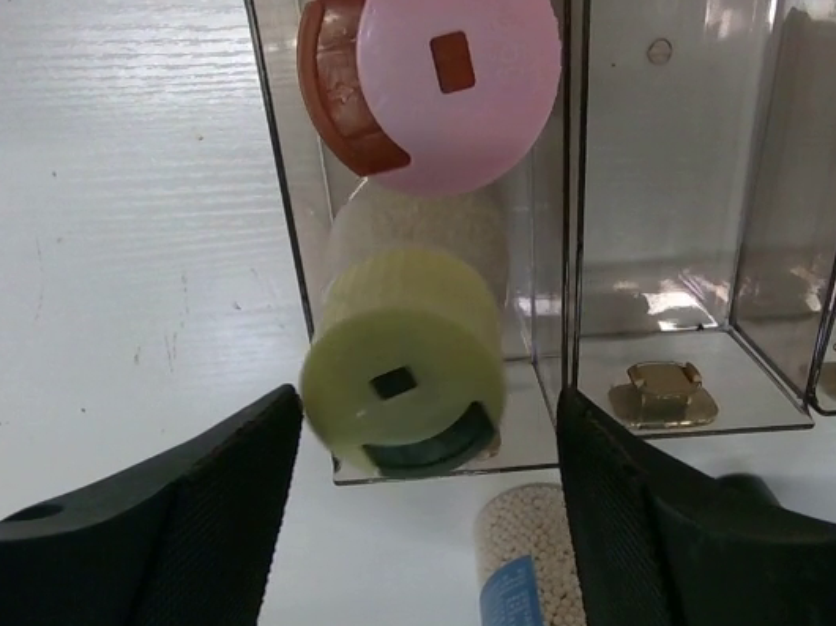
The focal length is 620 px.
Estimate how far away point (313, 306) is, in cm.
24.7
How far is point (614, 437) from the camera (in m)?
0.107
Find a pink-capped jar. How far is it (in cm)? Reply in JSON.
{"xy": [429, 49], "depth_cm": 10.7}
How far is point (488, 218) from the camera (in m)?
0.184
